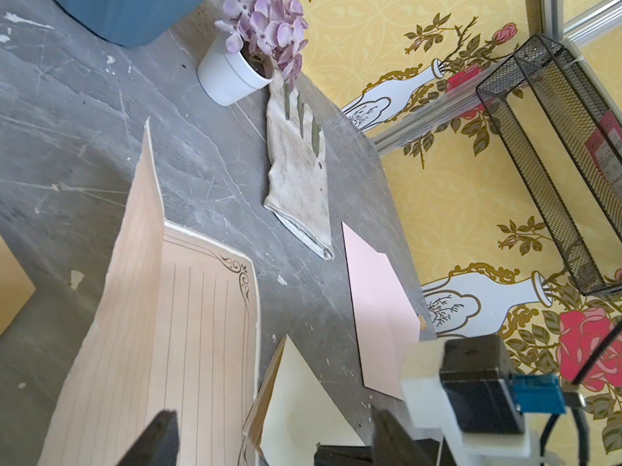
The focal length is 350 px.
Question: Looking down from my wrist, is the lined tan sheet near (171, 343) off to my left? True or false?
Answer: True.

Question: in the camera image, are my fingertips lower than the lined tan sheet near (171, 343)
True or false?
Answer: True.

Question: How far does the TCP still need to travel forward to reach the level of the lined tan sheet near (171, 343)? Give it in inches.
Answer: 4.3 in.

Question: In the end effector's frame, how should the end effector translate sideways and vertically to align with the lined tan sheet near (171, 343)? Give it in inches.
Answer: Left 2.5 in, down 2.9 in.

